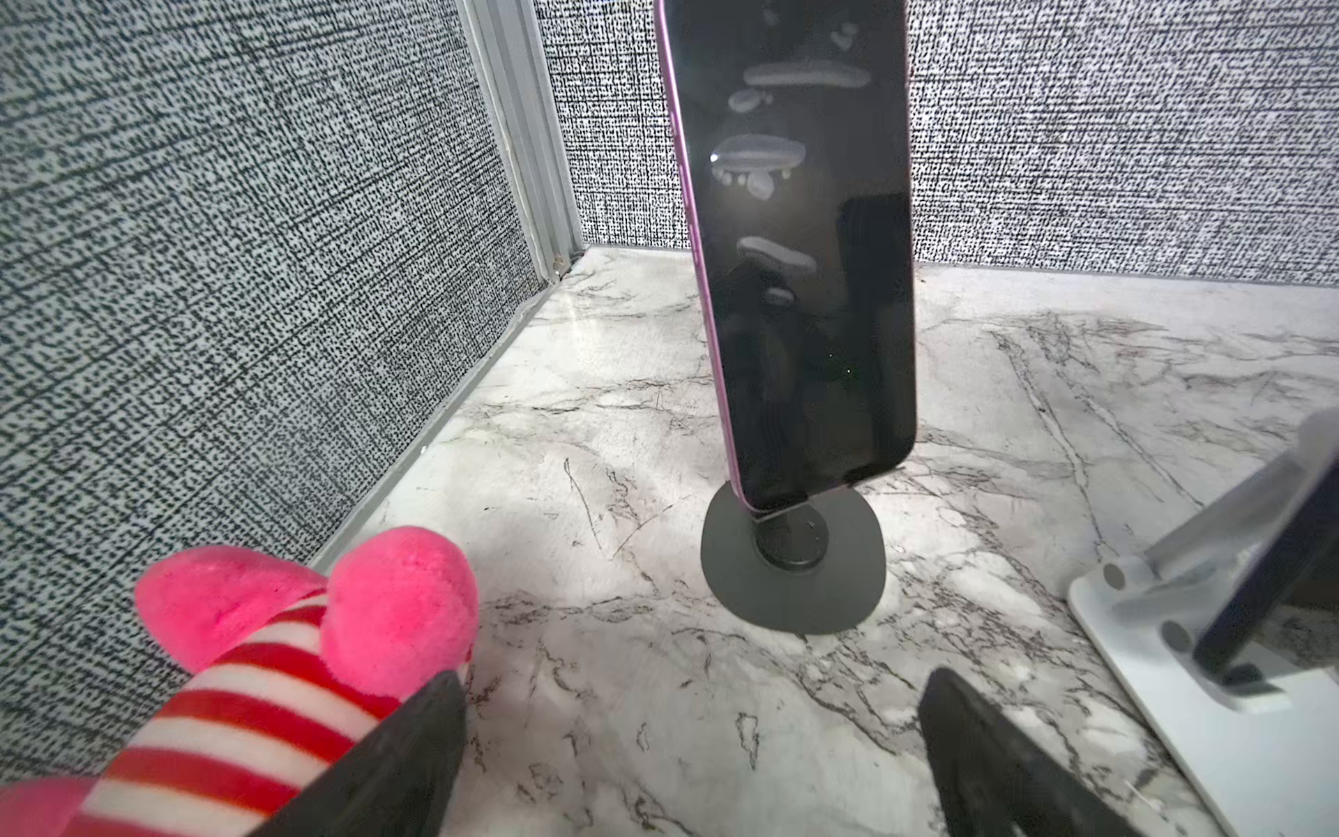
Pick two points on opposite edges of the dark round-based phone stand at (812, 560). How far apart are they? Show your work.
Actual size ≈ 8.1 cm
Edges: (700, 556), (885, 563)
Size in pixels = sqrt((885 - 700)^2 + (563 - 556)^2) = 185 px
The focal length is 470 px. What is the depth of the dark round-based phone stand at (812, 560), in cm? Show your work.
Distance from the camera = focal length * actual size / size in pixels = 470 * 8.1 / 185 = 20.6 cm
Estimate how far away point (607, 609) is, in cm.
20.2
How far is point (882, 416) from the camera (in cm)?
16.5
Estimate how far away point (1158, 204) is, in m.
0.36
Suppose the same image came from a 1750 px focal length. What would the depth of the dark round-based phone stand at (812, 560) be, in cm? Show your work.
Distance from the camera = focal length * actual size / size in pixels = 1750 * 8.1 / 185 = 76.6 cm
